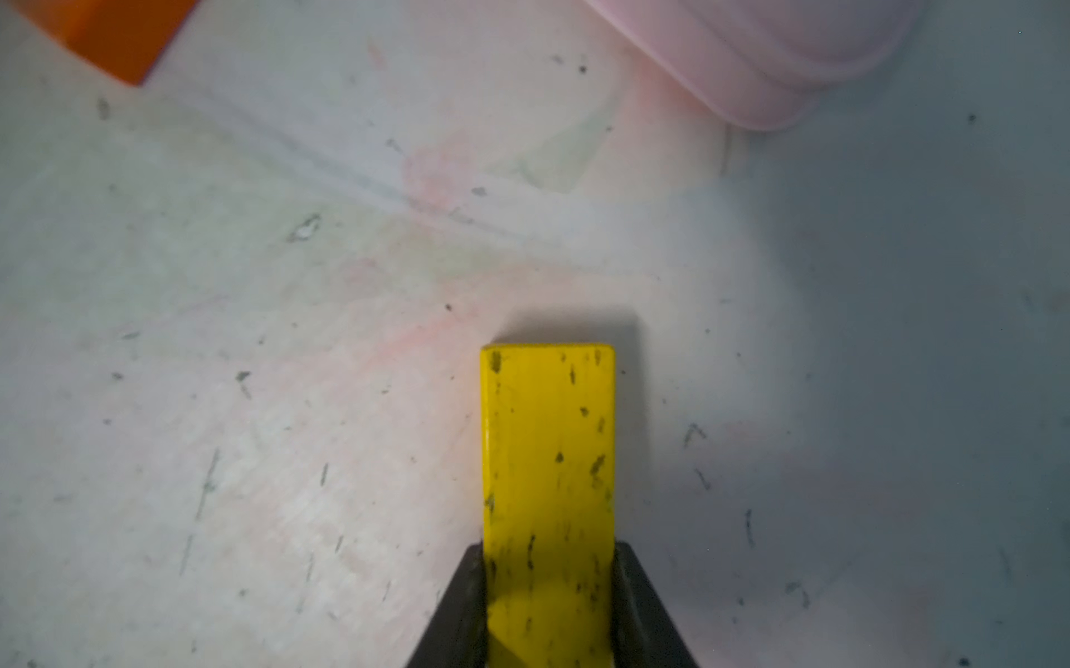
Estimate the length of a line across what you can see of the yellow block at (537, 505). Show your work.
Actual size ≈ 2.9 cm
Edges: (484, 505), (614, 505)
Size in pixels = 614 − 484 = 130 px
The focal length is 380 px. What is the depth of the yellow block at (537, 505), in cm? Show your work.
Depth = focal length × actual size ÷ size in pixels = 380 × 2.9 ÷ 130 = 8.5 cm
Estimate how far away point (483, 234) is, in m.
0.09
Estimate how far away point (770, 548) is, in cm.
10.5
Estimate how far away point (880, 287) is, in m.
0.10
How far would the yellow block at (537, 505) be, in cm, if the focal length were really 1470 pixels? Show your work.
Depth = focal length × actual size ÷ size in pixels = 1470 × 2.9 ÷ 130 = 32.8 cm
